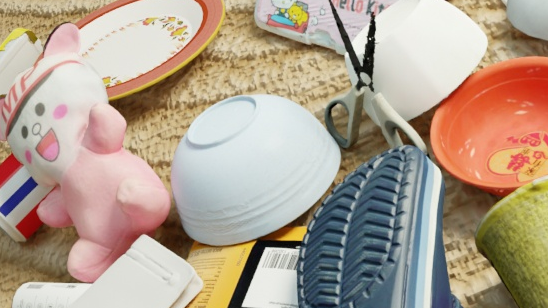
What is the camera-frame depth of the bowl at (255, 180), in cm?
77.4
